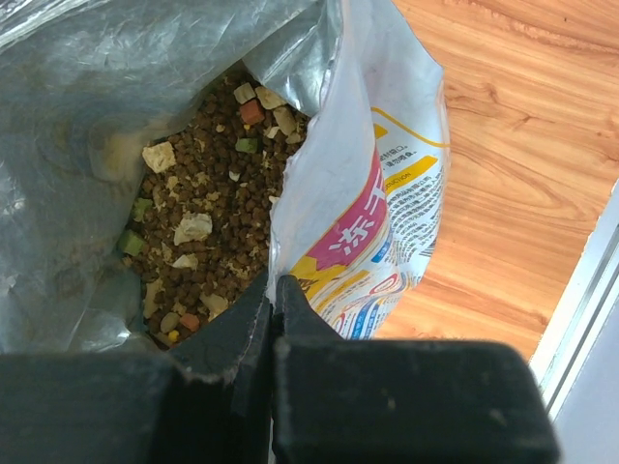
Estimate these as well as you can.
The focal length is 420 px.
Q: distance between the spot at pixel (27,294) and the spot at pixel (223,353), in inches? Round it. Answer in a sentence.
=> The straight-line distance between the spot at pixel (27,294) and the spot at pixel (223,353) is 6 in.
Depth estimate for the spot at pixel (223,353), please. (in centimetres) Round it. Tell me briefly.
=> The depth of the spot at pixel (223,353) is 8 cm.
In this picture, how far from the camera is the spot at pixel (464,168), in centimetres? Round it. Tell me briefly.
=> The depth of the spot at pixel (464,168) is 39 cm.
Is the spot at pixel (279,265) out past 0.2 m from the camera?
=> Nope
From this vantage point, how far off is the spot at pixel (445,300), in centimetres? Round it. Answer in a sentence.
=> The estimated depth of the spot at pixel (445,300) from the camera is 42 cm.
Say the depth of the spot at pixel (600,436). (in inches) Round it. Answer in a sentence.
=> From where the picture was taken, the spot at pixel (600,436) is about 17 in away.
